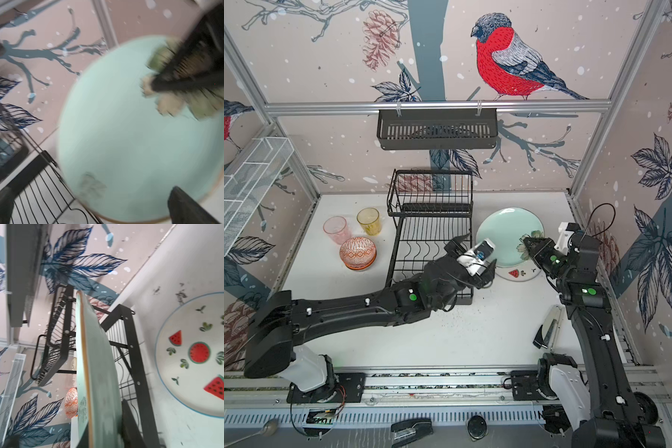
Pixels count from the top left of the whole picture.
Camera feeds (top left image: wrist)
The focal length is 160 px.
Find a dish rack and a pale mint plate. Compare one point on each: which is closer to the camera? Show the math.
Dish rack: at (35, 198), depth ≈ 41.8 cm
Pale mint plate: at (133, 131), depth ≈ 18.0 cm
Comparison: 18.0 < 41.8
Closer to the camera: pale mint plate
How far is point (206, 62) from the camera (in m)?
0.141
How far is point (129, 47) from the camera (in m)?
0.214
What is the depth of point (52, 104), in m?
0.649
